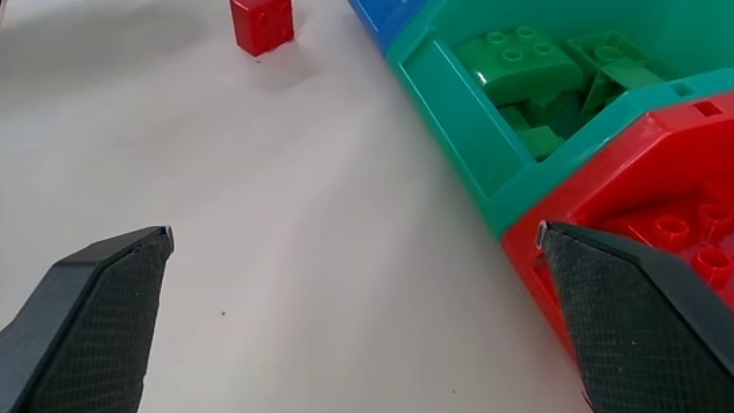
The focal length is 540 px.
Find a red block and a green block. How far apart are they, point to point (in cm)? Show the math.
Red block: pixel (263, 8), depth: about 30.8 cm
Green block: pixel (514, 63), depth: about 24.4 cm
Difference across the image: about 13.1 cm
Depth difference = 30.8 - 24.4 = 6.4 cm
Straight-line distance = sqrt(difference across the image^2 + depth difference^2) = sqrt(13.1^2 + 6.4^2) = 14.6 cm
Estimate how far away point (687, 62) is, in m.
0.28
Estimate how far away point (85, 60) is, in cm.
32.7
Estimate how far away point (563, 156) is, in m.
0.18
